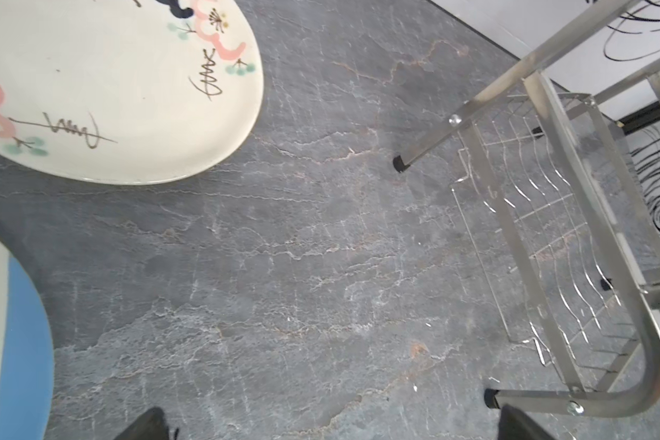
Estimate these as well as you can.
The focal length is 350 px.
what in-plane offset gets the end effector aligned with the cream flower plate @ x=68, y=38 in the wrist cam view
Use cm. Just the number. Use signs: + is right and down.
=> (-17.0, -8.4)
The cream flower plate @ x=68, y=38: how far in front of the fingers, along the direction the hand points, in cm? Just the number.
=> 19.5
